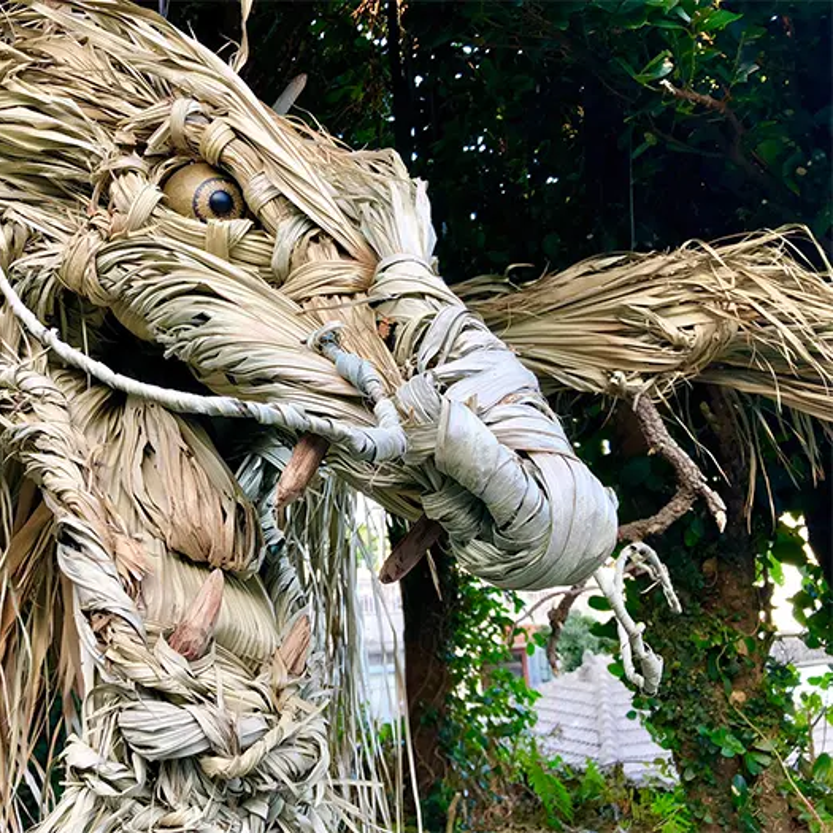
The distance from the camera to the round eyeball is 5.6 ft.
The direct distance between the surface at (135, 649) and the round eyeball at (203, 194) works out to 1.7 ft.
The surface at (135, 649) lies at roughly 5.0 ft from the camera.
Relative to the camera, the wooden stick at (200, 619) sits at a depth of 5.0 ft.
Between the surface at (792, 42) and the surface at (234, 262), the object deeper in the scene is the surface at (792, 42).
